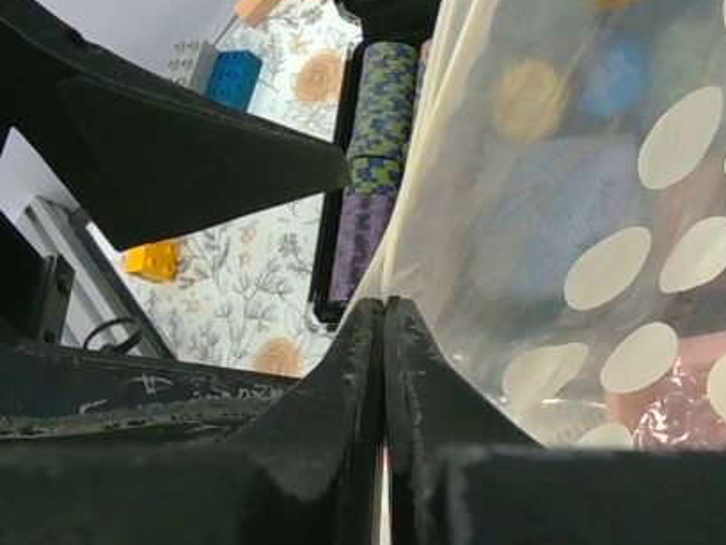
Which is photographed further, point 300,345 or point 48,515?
point 300,345

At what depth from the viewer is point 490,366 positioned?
0.192m

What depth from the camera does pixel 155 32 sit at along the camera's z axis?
705 millimetres

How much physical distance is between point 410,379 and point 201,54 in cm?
55.9

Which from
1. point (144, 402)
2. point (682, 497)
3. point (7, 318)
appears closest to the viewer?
point (682, 497)

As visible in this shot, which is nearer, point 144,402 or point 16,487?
point 16,487

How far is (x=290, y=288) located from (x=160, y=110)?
1.093 ft

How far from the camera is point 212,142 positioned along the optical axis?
8.27 inches

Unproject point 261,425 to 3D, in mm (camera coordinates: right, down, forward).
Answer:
(-11, 17, 87)

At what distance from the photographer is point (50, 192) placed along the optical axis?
0.726 m

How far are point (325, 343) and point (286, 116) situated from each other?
0.188 meters

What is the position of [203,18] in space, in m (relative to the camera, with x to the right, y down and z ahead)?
(-0.152, -0.243, 0.725)

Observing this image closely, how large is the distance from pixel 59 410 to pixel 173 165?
10.1 centimetres

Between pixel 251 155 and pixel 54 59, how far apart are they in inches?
2.19

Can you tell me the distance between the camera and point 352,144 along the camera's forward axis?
1.566 ft

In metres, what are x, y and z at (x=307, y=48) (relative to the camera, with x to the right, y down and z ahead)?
(-0.043, -0.176, 0.593)

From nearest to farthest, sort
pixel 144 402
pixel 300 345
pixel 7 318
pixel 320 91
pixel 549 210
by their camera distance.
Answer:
pixel 144 402, pixel 549 210, pixel 7 318, pixel 300 345, pixel 320 91

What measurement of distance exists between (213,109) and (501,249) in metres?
0.087

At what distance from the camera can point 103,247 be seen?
0.651m

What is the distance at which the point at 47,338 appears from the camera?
20.8 centimetres

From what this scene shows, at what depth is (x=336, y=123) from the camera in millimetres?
503

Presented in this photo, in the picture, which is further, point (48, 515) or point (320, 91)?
point (320, 91)

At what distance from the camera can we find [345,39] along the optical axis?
57.3cm
